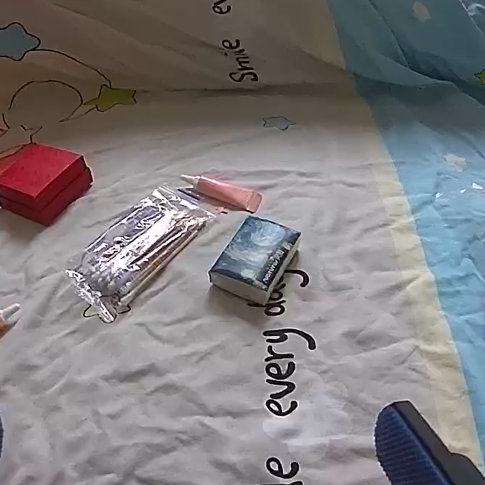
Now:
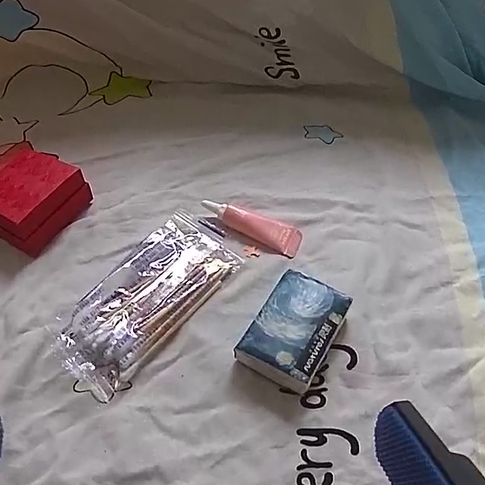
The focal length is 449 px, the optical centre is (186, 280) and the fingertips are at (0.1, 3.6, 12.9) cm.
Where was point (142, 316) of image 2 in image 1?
[136, 256]
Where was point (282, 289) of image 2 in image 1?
[244, 229]
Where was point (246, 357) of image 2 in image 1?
[219, 278]
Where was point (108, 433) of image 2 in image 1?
[113, 343]
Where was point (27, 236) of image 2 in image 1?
[42, 208]
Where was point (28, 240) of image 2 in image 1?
[43, 211]
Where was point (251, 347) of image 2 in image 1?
[222, 269]
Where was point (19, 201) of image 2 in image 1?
[34, 180]
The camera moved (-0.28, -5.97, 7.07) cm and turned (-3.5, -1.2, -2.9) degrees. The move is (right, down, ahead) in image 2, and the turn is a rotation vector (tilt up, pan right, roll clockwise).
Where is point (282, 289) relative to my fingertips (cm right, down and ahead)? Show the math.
Match in image 1: (244, 229)
Lens distortion: small
Without the rotation = (244, 229) rotated by (3.5, 1.2, 2.9) degrees = (257, 204)
Shift in y = 204 - 289 = -85 px
Pixels from centre = 204 - 280 = -76 px
Depth = (focal length * move down - pixels from centre * move ahead) / shift = (449 * (-5.97) - (-76) * 7.07) / (-85) = (-2680.53 - (-537.32)) / (-85) = -2143.21 / (-85) = 25.2 cm
Right of the camera = (x - centre x) * depth / focal length = (282 - 186) * 25.2 / 449 = 5.4 cm
Down from the camera = (y - centre y) * depth / focal length = (289 - 280) * 25.2 / 449 = 0.5 cm
From the fingertips = (right, down, depth) - fingertips = (5.4, 0.5, 25.2) - (0.1, 3.6, 12.9) = (5.3, -3.1, 12.3) cm
If I closed now, would that point be between the fingertips? no
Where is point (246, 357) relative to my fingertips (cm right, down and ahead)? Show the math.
Match in image 1: (219, 278)
Lens distortion: small
Without the rotation = (219, 278) rotated by (3.5, 1.2, 2.9) degrees = (229, 252)
Shift in y = 252 - 357 = -105 px
Pixels from centre = 252 - 280 = -28 px
Depth = (focal length * move down - pixels from centre * move ahead) / shift = (449 * (-5.97) - (-28) * 7.07) / (-105) = (-2680.53 - (-197.96)) / (-105) = -2482.57 / (-105) = 23.6 cm
Right of the camera = (x - centre x) * depth / focal length = (246 - 186) * 23.6 / 449 = 3.2 cm
Down from the camera = (y - centre y) * depth / focal length = (357 - 280) * 23.6 / 449 = 4.0 cm
From the fingertips = (right, down, depth) - fingertips = (3.2, 4.0, 23.6) - (0.1, 3.6, 12.9) = (3.1, 0.4, 10.7) cm
If I closed now, would that point be between the fingertips? no
